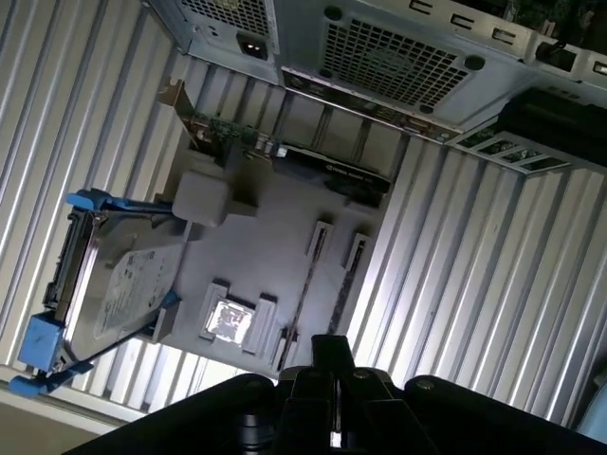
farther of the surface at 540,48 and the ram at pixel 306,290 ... the ram at pixel 306,290
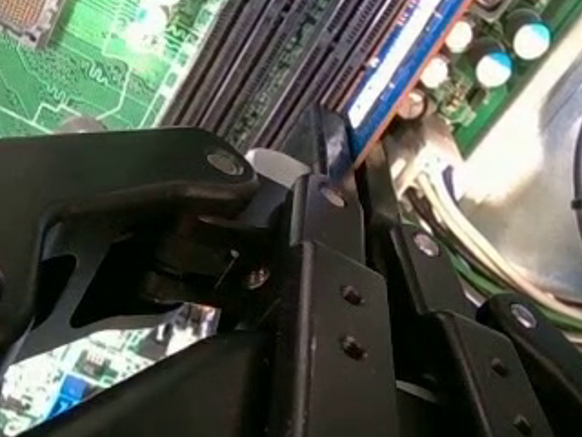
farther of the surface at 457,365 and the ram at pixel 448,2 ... the ram at pixel 448,2
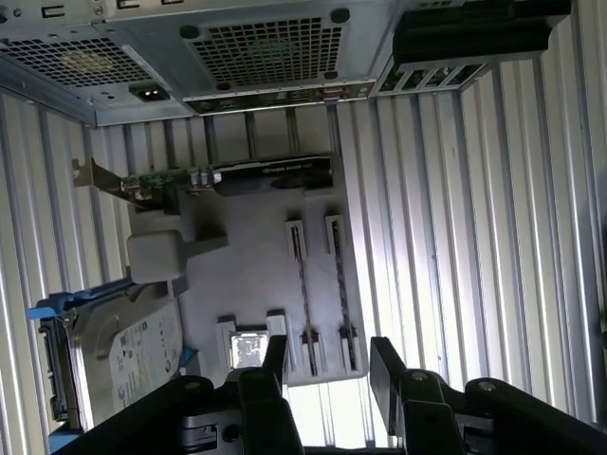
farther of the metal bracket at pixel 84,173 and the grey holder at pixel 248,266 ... the grey holder
